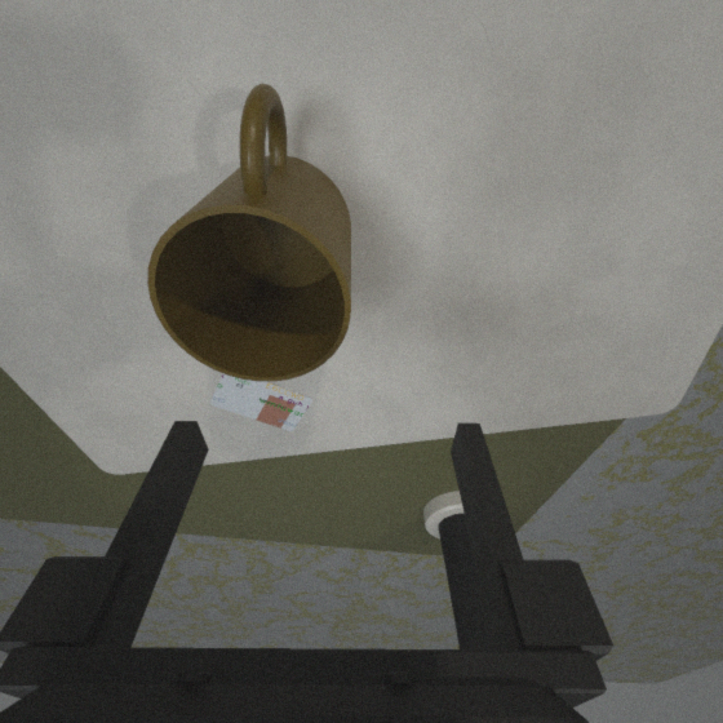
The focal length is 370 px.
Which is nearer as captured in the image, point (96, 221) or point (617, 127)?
point (617, 127)

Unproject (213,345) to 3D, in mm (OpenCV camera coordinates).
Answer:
(-80, -9, 198)

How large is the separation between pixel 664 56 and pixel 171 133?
0.923 ft

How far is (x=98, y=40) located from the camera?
0.193 metres

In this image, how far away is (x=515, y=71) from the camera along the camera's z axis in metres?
0.204

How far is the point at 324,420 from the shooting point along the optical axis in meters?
0.375

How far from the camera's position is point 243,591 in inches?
91.89

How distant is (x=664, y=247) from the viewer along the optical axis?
0.269 meters

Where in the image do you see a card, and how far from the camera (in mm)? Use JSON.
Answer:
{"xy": [261, 402], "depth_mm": 356}

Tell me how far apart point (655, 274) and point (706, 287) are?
48 mm

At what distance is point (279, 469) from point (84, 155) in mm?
329

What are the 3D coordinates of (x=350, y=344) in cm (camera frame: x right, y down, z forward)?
(-0.9, -1.5, 31.7)

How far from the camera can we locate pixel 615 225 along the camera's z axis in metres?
0.258

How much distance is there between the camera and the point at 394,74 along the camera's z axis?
204mm

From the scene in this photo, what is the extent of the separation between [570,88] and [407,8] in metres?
0.101

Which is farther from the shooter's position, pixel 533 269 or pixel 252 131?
pixel 533 269

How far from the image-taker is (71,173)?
0.231 meters

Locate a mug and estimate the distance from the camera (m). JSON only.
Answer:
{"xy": [257, 265], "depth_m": 0.267}
